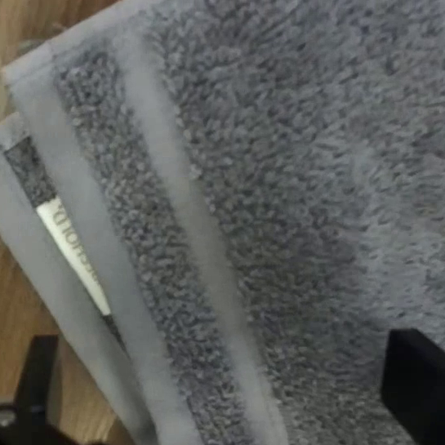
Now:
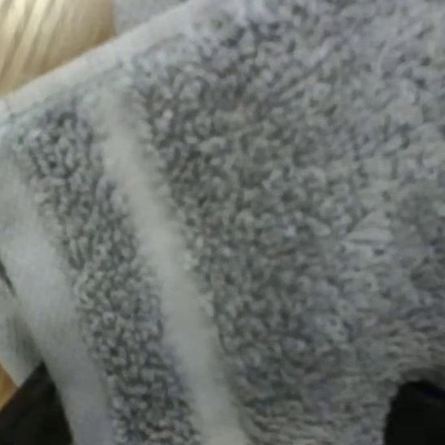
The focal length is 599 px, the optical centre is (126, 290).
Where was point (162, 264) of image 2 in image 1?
moved
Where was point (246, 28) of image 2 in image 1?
out of view
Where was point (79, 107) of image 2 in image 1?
moved
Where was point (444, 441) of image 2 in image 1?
on the gripper
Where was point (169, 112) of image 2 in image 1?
moved
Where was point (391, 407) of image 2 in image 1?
on the gripper
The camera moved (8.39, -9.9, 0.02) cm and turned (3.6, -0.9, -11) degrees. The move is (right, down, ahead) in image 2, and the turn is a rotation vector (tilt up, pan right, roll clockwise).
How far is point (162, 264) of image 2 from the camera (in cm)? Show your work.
Match in image 1: it moved, so can't triangulate
Depth by eye ≈ 12.9 cm
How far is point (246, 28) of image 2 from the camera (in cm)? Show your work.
Match in image 1: out of view, so can't triangulate
Depth by eye ≈ 11.3 cm
